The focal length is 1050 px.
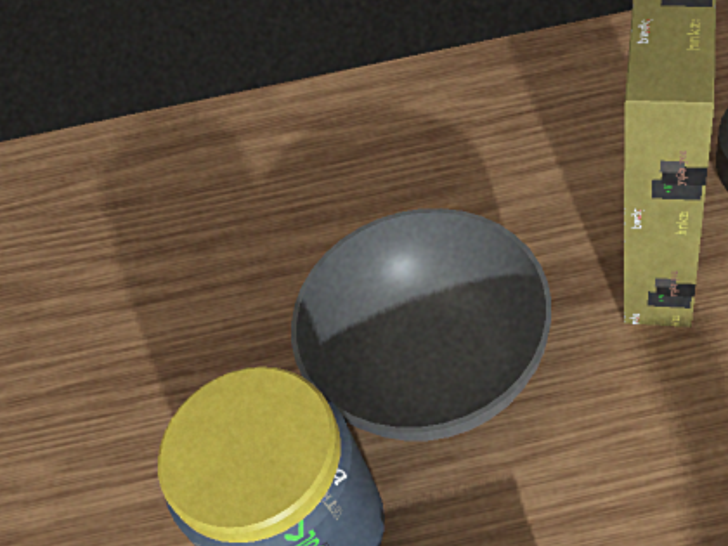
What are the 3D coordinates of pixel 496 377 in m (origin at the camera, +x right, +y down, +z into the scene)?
(0.075, 0.059, 0.594)

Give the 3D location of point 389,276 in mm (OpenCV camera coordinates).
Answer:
(15, 2, 632)

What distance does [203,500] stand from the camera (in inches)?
18.66

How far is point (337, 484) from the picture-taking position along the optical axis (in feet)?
1.587

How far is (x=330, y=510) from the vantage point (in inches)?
18.90

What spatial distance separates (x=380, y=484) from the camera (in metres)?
0.579

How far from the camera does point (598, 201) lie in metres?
0.657

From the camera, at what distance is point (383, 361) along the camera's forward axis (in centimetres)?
61.8

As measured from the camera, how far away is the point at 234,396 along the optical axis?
0.501 m

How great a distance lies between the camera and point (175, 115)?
30.46 inches

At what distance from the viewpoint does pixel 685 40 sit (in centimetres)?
46.6

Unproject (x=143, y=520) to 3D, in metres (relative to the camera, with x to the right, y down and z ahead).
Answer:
(-0.120, 0.136, 0.597)
